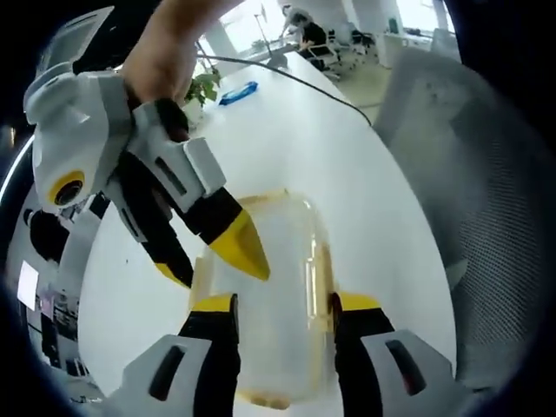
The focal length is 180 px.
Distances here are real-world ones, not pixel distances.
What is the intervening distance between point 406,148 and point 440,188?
0.304 ft

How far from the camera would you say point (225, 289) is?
211 mm

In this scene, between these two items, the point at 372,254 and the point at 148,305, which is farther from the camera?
the point at 148,305

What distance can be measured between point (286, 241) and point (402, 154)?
237 millimetres

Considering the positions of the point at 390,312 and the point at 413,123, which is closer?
the point at 390,312

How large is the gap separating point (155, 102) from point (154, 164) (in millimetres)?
35

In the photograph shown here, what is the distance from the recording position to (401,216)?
18.9 centimetres

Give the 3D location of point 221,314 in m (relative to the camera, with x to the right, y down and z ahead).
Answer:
(-0.028, 0.049, 0.070)

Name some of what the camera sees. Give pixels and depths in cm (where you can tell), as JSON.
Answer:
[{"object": "white table", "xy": [347, 165], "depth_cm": 26.2}, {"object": "mesh-backed grey office chair", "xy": [469, 174]}]

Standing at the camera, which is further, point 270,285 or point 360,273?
point 270,285

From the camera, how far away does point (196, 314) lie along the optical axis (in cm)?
6.8

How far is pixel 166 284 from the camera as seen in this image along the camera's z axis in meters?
0.245

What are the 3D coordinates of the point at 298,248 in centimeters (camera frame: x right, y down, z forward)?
(1.8, 4.7, 21.5)

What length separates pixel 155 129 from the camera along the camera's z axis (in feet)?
0.236

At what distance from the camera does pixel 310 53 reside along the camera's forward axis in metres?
1.934

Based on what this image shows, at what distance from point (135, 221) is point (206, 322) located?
0.100 meters

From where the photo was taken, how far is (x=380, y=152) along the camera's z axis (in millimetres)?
255

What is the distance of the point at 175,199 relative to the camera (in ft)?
0.293
